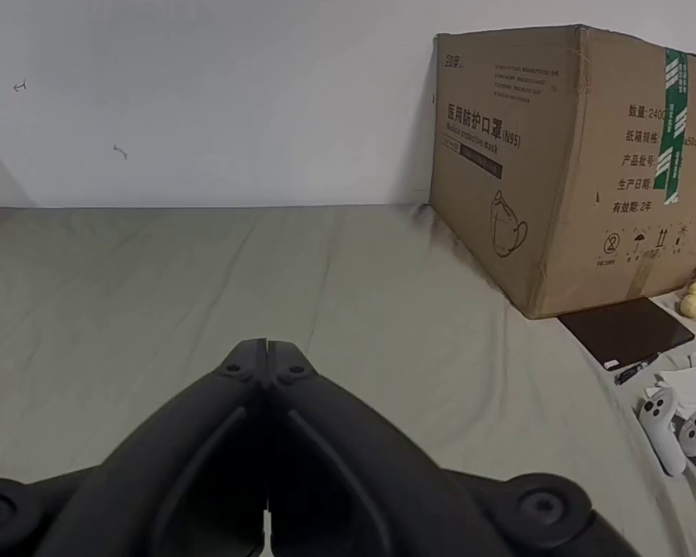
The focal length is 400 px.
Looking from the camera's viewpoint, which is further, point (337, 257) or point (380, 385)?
point (337, 257)

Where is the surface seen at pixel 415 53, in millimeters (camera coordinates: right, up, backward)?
(210, 601, -982)

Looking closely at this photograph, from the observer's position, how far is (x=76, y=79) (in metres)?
0.841

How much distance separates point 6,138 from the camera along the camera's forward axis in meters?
0.875

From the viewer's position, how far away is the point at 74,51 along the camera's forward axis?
79.7 centimetres

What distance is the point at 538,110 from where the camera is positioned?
610 mm

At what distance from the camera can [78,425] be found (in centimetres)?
41.2

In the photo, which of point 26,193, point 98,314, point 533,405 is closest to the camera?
point 533,405

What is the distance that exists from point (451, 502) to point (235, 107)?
1086mm

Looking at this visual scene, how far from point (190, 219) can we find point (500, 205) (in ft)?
2.483

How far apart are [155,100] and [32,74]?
42.0 cm

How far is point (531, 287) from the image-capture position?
69.7cm

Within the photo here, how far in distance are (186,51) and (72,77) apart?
14.30 inches

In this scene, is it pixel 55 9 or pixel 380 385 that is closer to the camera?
pixel 380 385

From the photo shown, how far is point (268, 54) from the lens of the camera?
3.009ft

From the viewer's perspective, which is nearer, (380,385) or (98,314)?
(380,385)

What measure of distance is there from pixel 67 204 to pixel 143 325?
2.475 feet

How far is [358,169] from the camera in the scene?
112.7 centimetres

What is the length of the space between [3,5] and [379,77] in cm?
117.1

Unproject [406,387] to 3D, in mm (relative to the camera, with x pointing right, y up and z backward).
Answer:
(84, -153, -553)

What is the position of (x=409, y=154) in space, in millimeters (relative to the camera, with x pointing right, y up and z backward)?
(188, 353, -1131)

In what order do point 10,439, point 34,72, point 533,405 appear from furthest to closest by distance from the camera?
point 34,72 → point 533,405 → point 10,439

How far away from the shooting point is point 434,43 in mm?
974
